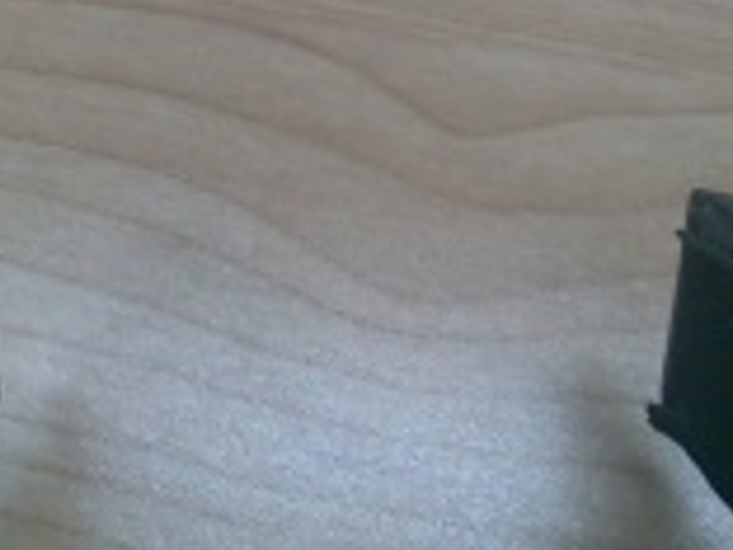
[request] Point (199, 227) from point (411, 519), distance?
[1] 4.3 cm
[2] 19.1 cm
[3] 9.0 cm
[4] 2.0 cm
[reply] [1]
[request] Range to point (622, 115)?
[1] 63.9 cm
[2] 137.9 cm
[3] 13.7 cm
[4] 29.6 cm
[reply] [3]
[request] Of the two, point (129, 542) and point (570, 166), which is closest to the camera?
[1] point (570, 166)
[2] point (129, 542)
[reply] [2]
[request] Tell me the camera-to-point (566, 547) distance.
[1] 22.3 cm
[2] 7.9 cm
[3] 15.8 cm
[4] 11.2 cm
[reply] [4]
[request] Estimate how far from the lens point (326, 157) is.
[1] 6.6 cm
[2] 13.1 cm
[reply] [2]
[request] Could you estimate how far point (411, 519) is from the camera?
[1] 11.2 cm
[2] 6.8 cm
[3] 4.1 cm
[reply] [1]
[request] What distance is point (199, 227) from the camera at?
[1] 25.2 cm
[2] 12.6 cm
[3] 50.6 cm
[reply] [2]
